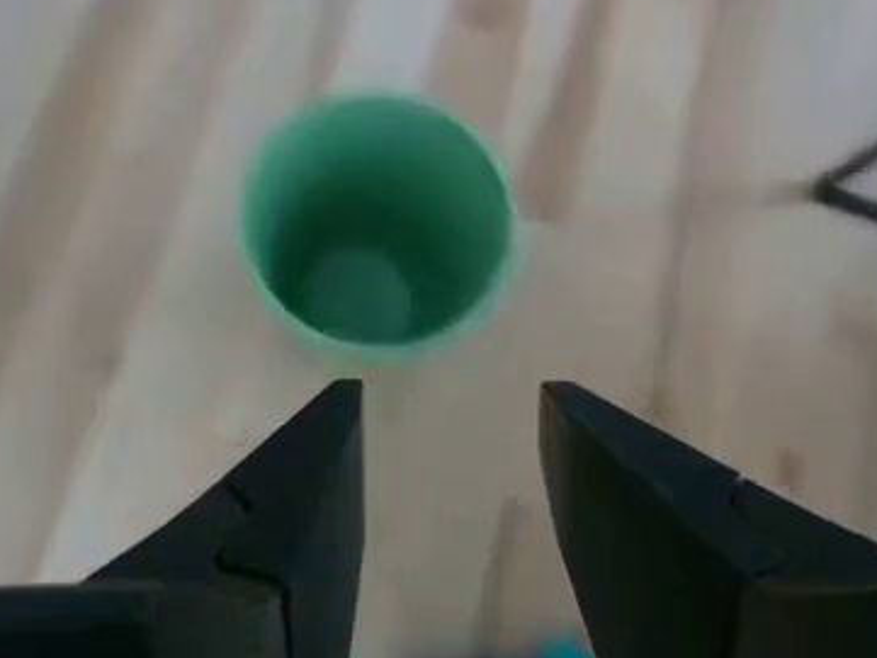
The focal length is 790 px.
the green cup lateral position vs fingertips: 17 millimeters to the left
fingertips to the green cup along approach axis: 238 millimeters
